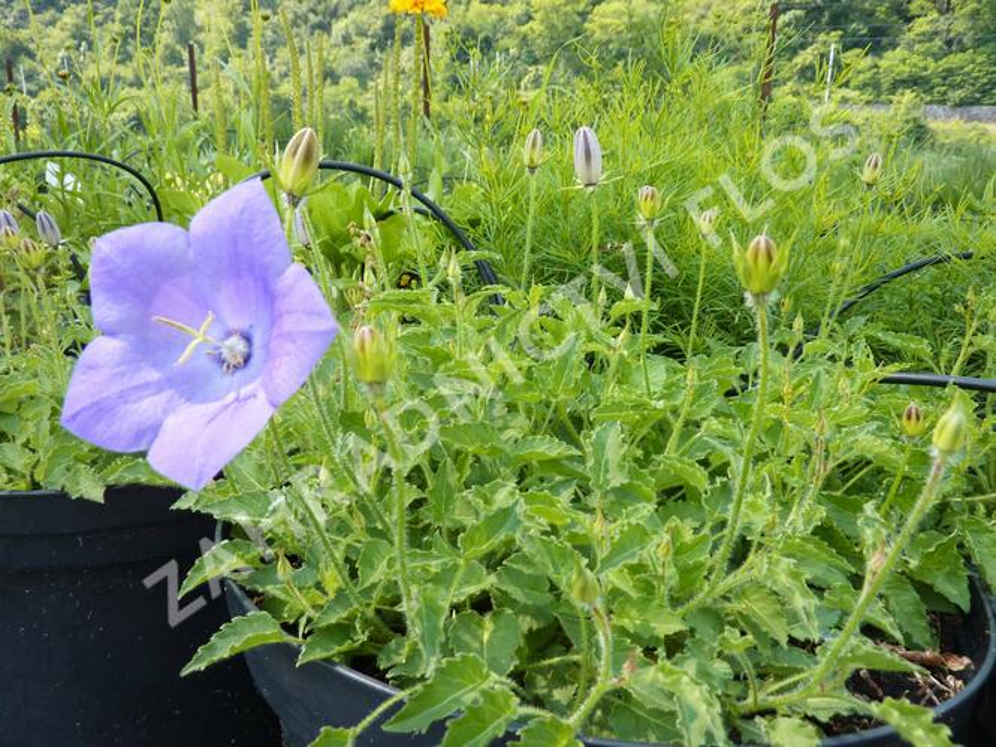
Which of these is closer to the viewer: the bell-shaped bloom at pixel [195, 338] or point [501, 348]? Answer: The bell-shaped bloom at pixel [195, 338].
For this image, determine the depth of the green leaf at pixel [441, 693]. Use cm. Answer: Approximately 27.6 cm.
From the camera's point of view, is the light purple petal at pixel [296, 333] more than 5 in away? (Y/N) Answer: Y.
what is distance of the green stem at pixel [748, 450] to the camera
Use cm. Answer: Approximately 26.8 cm.
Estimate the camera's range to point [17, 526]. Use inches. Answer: Approximately 16.2 in.
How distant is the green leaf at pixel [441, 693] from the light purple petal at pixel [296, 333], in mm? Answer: Approximately 80 mm.
